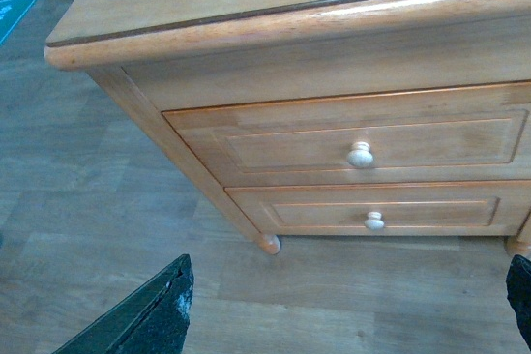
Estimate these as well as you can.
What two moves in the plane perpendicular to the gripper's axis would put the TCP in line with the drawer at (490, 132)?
Go 6.0 in right and 2.6 in down.
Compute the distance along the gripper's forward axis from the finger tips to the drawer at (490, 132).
Something like 9.5 in.
